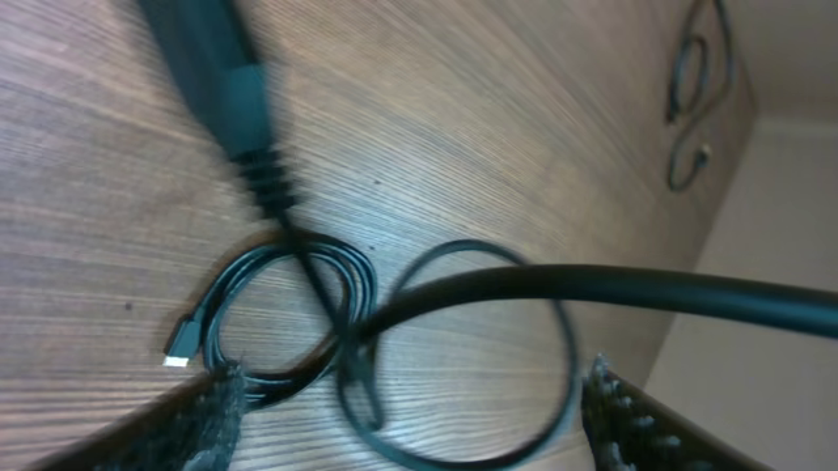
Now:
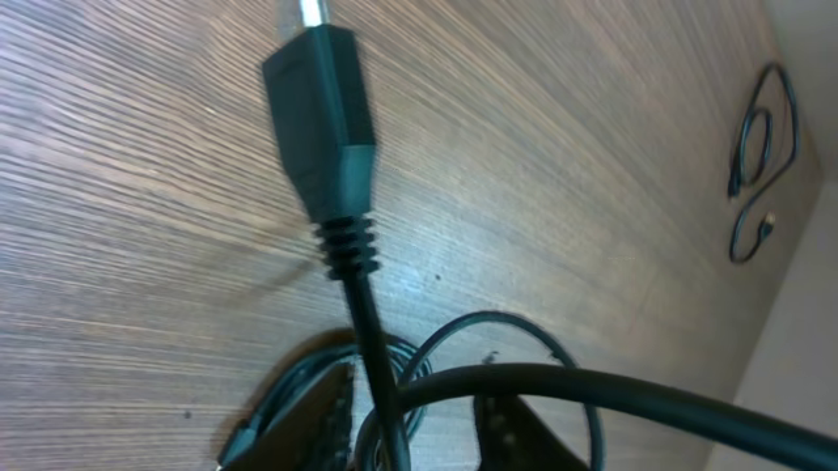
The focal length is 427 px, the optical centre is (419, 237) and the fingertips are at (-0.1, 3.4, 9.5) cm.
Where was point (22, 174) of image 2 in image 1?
out of view
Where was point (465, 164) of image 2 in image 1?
[397, 68]
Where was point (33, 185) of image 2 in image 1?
out of view
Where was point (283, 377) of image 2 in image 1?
[224, 273]
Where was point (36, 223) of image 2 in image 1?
out of view
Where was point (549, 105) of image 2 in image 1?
[482, 12]
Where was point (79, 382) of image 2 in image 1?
[7, 268]
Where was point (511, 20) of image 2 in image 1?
out of view
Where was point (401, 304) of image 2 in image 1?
[342, 208]
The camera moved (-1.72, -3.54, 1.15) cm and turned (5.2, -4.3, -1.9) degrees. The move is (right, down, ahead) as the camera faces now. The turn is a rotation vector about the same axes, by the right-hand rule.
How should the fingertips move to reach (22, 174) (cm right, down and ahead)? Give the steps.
In image 1: out of view, so can't triangulate
Estimated depth ≈ 14.4 cm
Right of the camera ≈ -13.6 cm
Down from the camera ≈ -2.1 cm
Offset = (right, down, depth) − fingertips = (-13.6, -2.1, 14.4) − (-0.1, 3.4, 9.5) = (-13.5, -5.5, 4.9) cm
Between the fingers? no
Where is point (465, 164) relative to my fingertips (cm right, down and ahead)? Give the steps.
In image 1: (397, 68)
Lens distortion: small
With the camera's turn undone = (397, 68) rotated by (-5.2, 4.3, 1.9) degrees = (434, 111)
Disparity in y = 111 − 164 = -53 px
Pixels from centre = 111 − 237 = -126 px
Depth = (focal length × move down − pixels from centre × move ahead) / disparity = (427 × (-3.54) − (-126) × 1.15) / (-53) = (-1511.58 − (-144.9)) / (-53) = -1366.68 / (-53) = 25.8 cm
Right of the camera = (x − centre x) × depth / focal length = (465 − 419) × 25.8 / 427 = 2.8 cm
Down from the camera = (y − centre y) × depth / focal length = (164 − 237) × 25.8 / 427 = -4.4 cm
Offset = (right, down, depth) − fingertips = (2.8, -4.4, 25.8) − (-0.1, 3.4, 9.5) = (2.9, -7.8, 16.3) cm
Between the fingers? no
